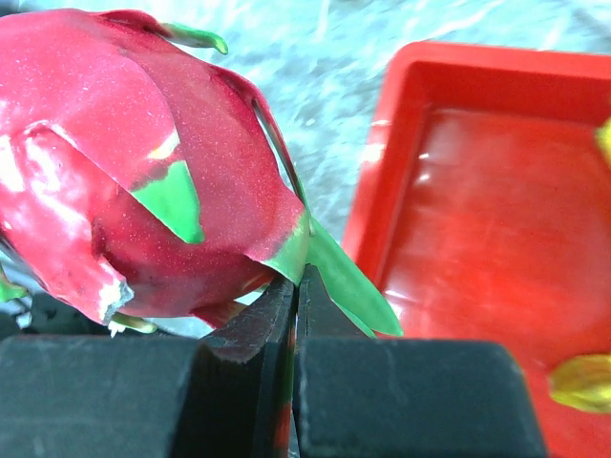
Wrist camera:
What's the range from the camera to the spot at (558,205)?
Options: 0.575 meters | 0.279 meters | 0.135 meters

0.279 meters

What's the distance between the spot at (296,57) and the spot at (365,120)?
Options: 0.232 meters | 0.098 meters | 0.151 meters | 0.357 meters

0.098 meters

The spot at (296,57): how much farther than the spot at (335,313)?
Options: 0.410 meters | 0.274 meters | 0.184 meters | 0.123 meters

0.274 meters

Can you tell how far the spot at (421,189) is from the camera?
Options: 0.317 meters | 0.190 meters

0.317 meters

